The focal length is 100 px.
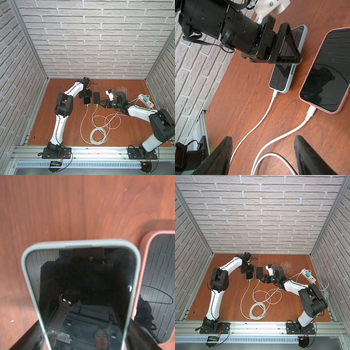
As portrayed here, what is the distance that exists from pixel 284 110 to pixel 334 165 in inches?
4.58

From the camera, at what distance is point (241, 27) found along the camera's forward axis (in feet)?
0.539

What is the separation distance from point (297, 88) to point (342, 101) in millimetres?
87

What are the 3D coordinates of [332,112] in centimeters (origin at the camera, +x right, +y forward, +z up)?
(11.3, 15.6, -3.8)

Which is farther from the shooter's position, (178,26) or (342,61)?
(178,26)

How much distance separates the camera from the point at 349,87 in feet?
0.495

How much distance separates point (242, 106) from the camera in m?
0.353

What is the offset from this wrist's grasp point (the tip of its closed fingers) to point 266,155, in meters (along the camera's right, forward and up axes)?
(0.008, 0.123, -0.090)

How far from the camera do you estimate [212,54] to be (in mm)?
586

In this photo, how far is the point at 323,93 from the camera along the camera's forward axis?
17.3cm

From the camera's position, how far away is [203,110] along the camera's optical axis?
666mm

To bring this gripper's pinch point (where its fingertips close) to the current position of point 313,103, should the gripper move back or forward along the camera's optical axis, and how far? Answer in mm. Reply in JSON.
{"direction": "forward", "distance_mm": 83}

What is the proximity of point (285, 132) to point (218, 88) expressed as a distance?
0.489m

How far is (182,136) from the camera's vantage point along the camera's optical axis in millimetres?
651

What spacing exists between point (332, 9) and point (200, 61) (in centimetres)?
62.0

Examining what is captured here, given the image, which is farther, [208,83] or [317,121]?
[208,83]

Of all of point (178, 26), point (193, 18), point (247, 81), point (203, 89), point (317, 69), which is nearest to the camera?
point (193, 18)

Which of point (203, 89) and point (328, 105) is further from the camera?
point (203, 89)

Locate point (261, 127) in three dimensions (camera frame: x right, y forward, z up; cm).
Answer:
(-0.2, 26.0, -9.8)

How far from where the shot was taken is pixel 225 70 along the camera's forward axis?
2.139ft

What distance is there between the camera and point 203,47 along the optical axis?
0.552 m

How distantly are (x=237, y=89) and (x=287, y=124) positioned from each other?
0.890 ft

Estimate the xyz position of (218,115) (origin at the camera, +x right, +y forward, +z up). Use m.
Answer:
(-0.210, 0.471, -0.121)

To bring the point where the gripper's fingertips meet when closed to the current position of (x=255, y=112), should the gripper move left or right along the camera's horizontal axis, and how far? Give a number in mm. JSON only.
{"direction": "left", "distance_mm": 25}

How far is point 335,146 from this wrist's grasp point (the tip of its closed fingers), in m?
0.124

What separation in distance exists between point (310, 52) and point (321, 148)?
0.183 m

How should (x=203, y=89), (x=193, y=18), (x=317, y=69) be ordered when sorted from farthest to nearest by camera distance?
(x=203, y=89) > (x=317, y=69) > (x=193, y=18)
